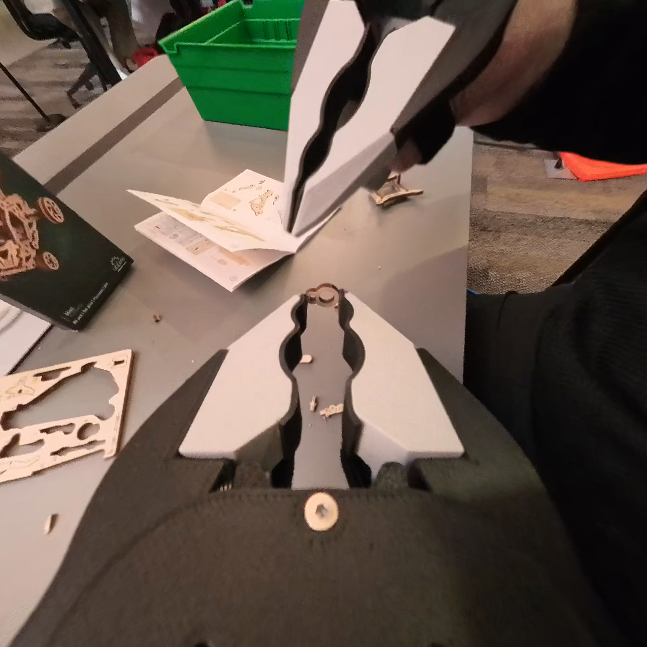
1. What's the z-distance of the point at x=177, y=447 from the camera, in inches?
It's 2.5 inches away.
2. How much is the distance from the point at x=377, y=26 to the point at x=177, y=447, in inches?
roughly 7.6 inches
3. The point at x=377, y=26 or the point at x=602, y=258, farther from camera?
The point at x=602, y=258.
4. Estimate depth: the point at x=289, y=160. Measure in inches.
Approximately 5.3 inches.
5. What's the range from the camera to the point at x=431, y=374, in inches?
Somewhere near 3.3 inches.
